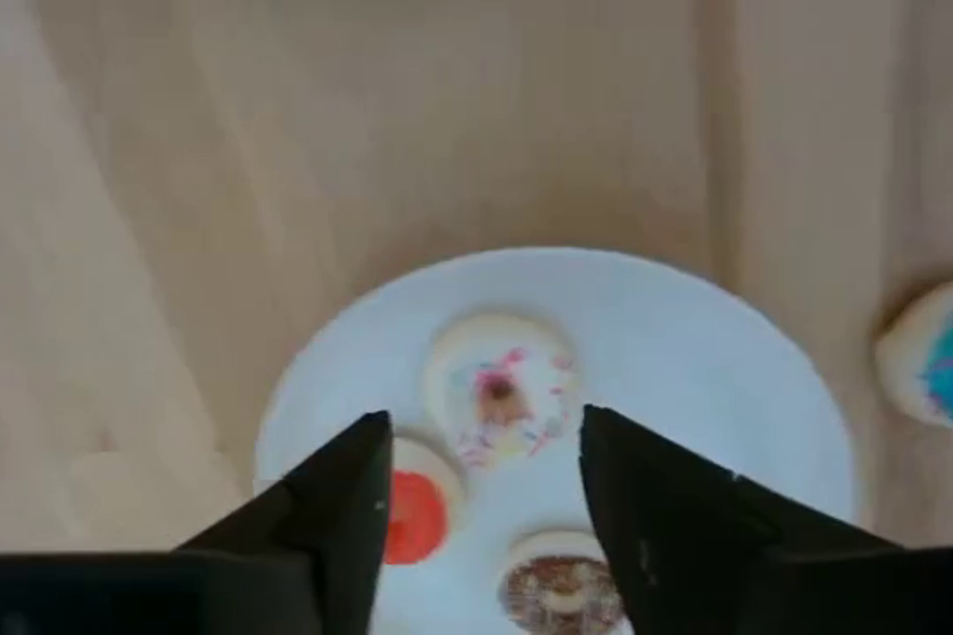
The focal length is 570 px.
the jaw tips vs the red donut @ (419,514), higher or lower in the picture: higher
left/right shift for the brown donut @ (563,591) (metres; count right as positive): +0.05
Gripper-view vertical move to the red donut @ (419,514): down
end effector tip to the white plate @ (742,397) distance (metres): 0.13
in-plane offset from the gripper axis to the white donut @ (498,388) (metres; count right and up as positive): (+0.02, -0.04)
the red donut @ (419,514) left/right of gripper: left
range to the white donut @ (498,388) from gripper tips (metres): 0.10
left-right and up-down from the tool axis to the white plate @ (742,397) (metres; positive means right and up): (+0.10, -0.03)
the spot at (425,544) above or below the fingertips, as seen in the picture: below
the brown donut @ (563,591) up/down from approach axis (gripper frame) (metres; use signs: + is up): -0.13
